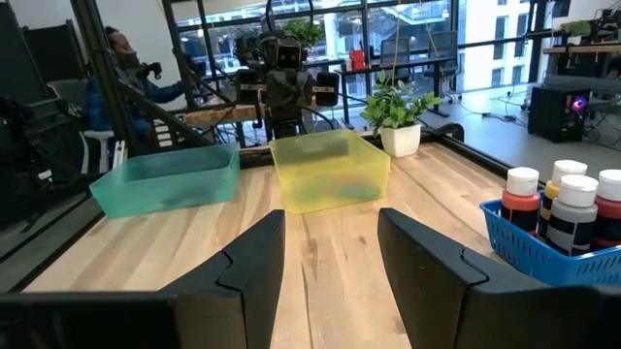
**Question:** Project the fingertip-to-yellow bin at (342, 180) vector onto the approach axis: how long is it? [centimetres] Leave out the unit.
**Answer:** 37

**Question:** Give the lateral move that would center the gripper on the yellow bin at (342, 180). [centimetres]
**Answer:** right: 4

**Question:** To aim the TCP right at the blue basket at (589, 268), is that up or down in the image?
**Answer:** down

**Question:** Need depth of the blue basket at (589, 268) from the camera. [centimetres] Leave out the unit.
**Answer:** 27

**Question:** Do I correct left or right to get aligned with the blue basket at (589, 268)?
**Answer:** right

